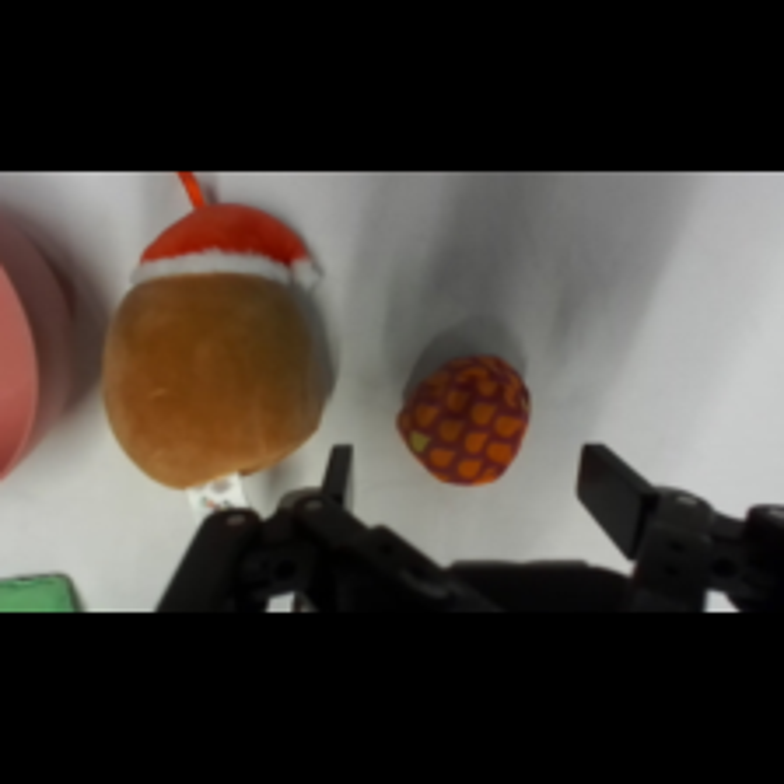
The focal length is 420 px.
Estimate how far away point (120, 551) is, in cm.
27.6
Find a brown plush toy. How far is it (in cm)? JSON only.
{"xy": [211, 369], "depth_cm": 16.7}
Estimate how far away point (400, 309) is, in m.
0.233
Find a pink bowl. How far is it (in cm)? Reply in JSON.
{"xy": [36, 323], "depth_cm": 18.0}
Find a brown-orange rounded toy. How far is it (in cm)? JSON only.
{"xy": [467, 421], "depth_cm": 20.0}
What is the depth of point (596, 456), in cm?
13.8
